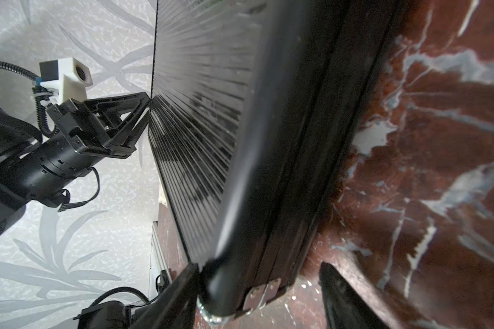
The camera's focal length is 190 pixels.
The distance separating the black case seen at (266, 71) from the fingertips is 9 cm.
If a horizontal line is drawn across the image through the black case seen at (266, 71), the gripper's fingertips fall below it.
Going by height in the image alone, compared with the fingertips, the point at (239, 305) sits lower.
